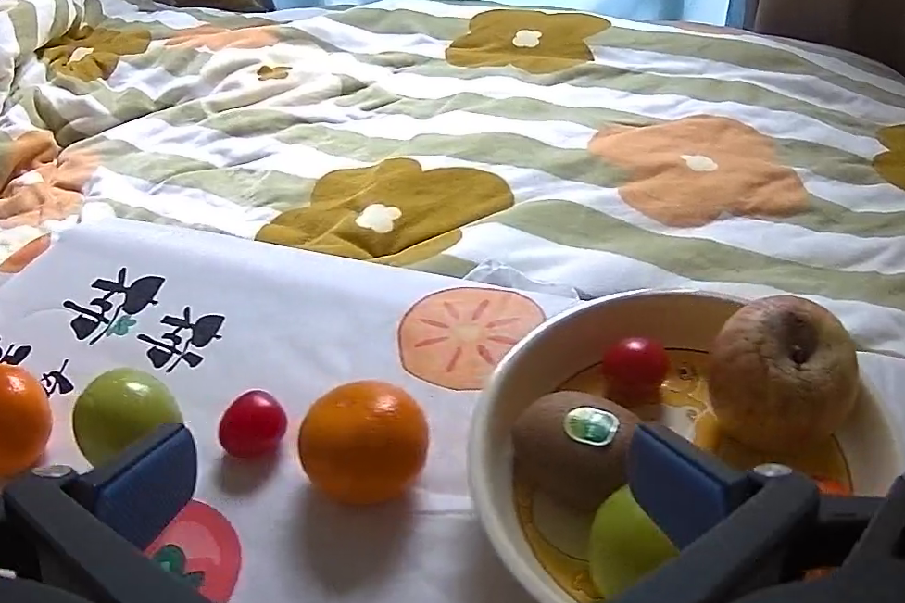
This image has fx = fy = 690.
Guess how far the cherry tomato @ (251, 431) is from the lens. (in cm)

Approx. 31.9 centimeters.

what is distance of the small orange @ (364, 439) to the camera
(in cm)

Approx. 28.3 centimeters.

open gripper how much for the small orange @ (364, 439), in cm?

Approx. 5.7 centimeters.

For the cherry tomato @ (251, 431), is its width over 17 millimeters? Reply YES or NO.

YES.

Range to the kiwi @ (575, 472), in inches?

Approx. 10.3 inches.

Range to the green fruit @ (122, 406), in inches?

Approx. 11.8 inches.

